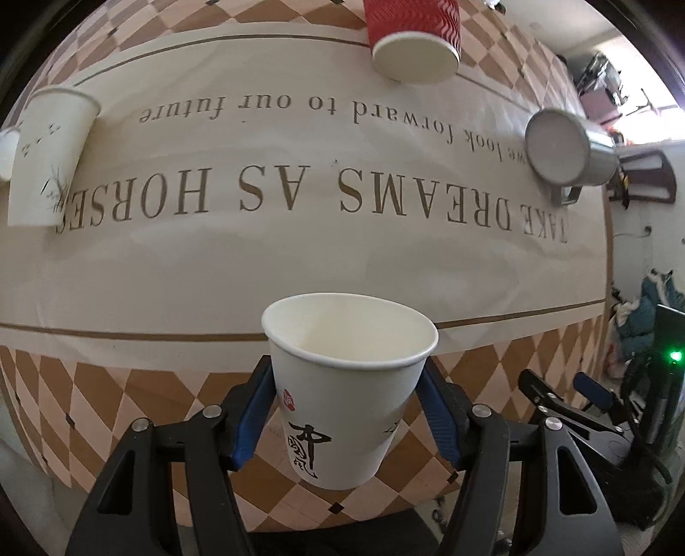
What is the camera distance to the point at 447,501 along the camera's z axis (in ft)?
0.673

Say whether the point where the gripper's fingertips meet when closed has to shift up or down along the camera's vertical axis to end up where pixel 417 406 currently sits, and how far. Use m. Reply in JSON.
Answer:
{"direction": "down", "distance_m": 0.055}

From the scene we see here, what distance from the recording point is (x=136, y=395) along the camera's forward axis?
0.130 meters

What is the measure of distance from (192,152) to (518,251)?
264 millimetres

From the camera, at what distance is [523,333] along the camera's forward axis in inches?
8.16

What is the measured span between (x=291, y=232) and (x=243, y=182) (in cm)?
4.3

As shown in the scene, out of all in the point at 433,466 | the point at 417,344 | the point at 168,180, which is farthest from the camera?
the point at 433,466

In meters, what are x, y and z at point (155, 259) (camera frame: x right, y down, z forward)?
(-0.115, -0.019, 0.129)

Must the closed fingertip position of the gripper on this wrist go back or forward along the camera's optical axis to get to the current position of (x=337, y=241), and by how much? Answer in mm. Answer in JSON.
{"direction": "forward", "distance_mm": 25}

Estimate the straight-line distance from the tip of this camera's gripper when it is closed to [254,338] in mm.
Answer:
57

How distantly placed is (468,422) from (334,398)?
0.142 ft

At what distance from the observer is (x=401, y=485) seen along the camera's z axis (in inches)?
7.47

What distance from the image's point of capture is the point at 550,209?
207 millimetres

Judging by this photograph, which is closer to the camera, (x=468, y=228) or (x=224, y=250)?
(x=224, y=250)

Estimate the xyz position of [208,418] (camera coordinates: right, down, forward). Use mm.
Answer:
(-42, 40, 67)

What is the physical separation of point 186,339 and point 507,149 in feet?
0.992

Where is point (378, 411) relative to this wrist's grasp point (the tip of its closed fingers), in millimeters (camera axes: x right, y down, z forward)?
(12, 7, -48)

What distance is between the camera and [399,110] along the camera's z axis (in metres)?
0.158

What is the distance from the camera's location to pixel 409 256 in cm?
16.9

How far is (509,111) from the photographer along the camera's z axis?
186 mm

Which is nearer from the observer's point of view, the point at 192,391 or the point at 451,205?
the point at 192,391

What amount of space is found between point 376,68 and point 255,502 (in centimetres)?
36.2

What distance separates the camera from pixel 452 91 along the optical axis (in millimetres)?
167

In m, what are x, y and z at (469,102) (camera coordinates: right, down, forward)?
(0.113, -0.170, 0.172)

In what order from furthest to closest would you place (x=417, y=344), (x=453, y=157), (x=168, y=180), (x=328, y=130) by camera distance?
(x=453, y=157) > (x=328, y=130) > (x=168, y=180) > (x=417, y=344)

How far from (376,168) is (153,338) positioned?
0.595 ft
